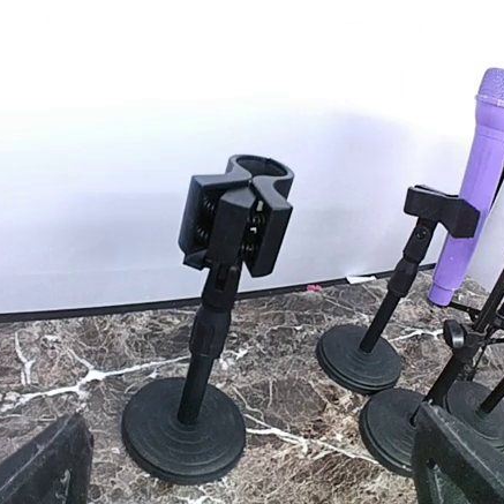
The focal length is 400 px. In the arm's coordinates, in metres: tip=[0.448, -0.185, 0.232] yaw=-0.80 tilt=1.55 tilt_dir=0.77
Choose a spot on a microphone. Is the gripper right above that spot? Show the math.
Microphone: pixel (502, 93)
Where the gripper would land: below the picture
Gap right in the picture ≈ 0.192 m
Gap up in the picture ≈ 0.233 m
Picture right, in the arm's axes = (cos(yaw), sin(yaw)) = (cos(-0.80), sin(-0.80)) = (0.697, -0.717)
Picture up, in the arm's axes = (-sin(yaw), cos(yaw)) = (0.717, 0.697)
Move = gap right × picture right + gap up × picture up = 0.192 × (0.697, -0.717) + 0.233 × (0.717, 0.697) = (0.301, 0.025) m
New position = tip + move = (0.448, -0.185) + (0.301, 0.025) = (0.749, -0.160) m
Length of the move = √(0.301² + 0.025²) = 0.302 m
Lined up (within 0.02 m)? 0.302 ≥ 0.02, so no
